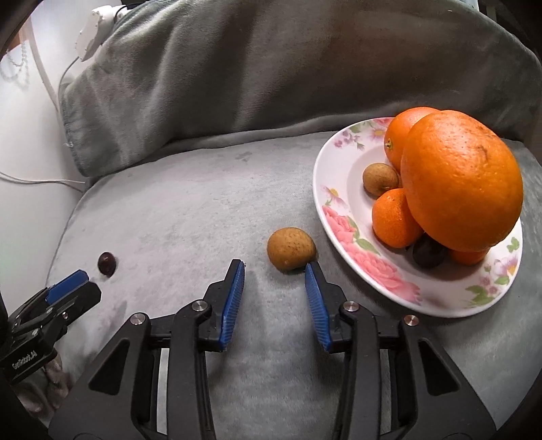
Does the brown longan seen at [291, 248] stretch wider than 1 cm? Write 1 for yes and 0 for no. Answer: 1
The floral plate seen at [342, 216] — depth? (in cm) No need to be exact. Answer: Around 12 cm.
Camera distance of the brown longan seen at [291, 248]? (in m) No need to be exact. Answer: Around 0.12 m.
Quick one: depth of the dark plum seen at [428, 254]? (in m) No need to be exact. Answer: Somewhere near 0.10 m.
